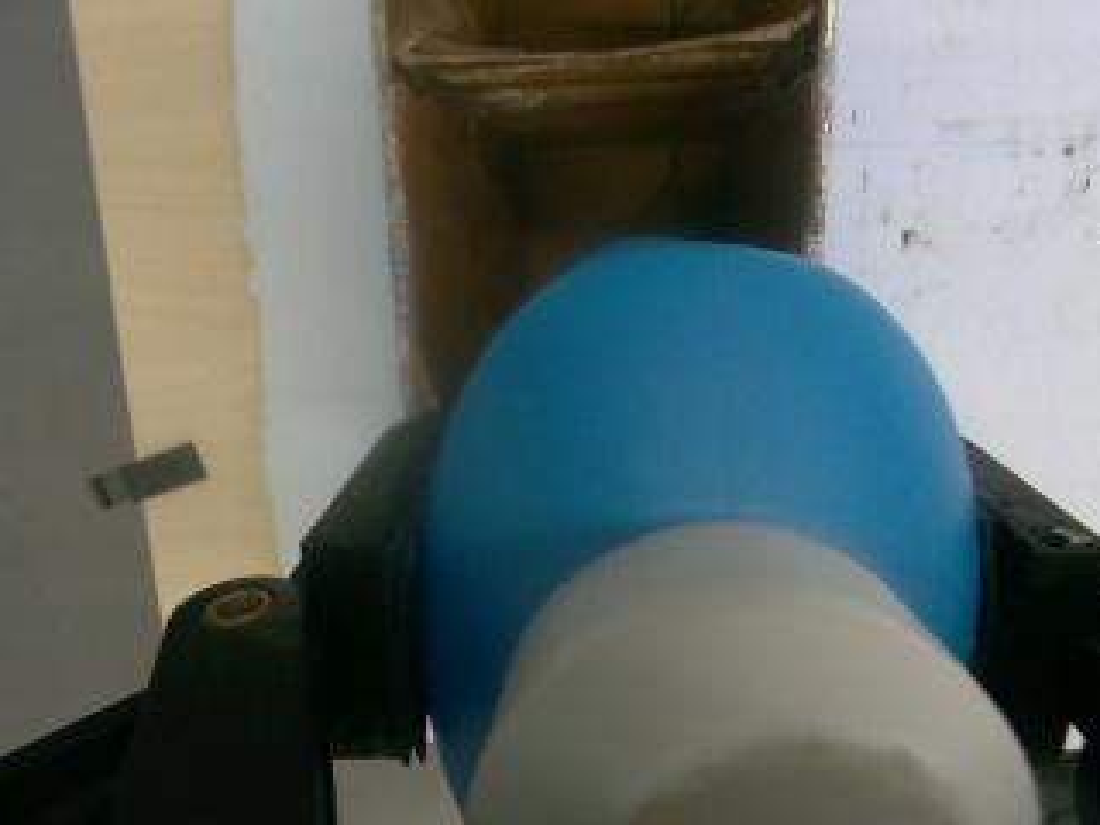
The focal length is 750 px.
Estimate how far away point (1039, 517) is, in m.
0.080
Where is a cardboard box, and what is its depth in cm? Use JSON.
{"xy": [586, 163], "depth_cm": 33.0}
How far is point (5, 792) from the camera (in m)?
0.061
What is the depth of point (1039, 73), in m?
0.317
